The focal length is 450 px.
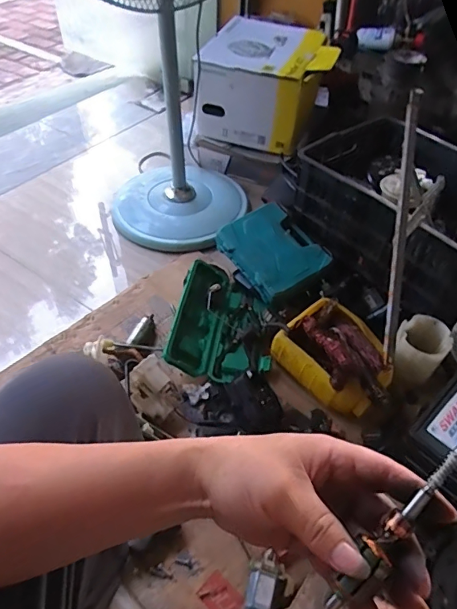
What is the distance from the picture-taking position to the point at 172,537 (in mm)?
732

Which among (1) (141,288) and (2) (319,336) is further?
(1) (141,288)

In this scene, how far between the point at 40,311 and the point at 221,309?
44.7cm

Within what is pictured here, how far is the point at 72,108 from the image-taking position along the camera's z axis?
5.749 ft

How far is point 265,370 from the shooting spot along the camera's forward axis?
0.920m

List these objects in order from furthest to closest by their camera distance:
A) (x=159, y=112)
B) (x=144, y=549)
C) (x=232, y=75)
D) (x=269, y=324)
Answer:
(x=159, y=112)
(x=232, y=75)
(x=269, y=324)
(x=144, y=549)

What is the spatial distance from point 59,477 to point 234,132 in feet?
3.986

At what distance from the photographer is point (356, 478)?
28.3cm

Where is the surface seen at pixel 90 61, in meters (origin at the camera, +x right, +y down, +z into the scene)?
(-0.760, -1.336, 2.485)

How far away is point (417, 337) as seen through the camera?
0.932m

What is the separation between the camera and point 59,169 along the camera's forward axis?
4.958 feet

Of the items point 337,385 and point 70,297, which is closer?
point 337,385

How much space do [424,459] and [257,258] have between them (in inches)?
22.48

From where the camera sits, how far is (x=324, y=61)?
131.8cm

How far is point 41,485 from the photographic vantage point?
0.990 feet

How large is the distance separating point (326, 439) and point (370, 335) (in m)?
0.640

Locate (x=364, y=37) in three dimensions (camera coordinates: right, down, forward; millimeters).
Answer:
(461, -902, 1527)

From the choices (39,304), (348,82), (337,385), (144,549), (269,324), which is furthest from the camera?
(348,82)

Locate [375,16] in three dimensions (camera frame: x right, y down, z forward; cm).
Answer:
(51.8, -101.7, 159.6)

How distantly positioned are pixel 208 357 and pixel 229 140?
735 millimetres

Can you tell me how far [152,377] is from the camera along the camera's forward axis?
33.00 inches

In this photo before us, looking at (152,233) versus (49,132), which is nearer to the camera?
(152,233)

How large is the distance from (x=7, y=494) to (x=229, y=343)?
71.1 centimetres
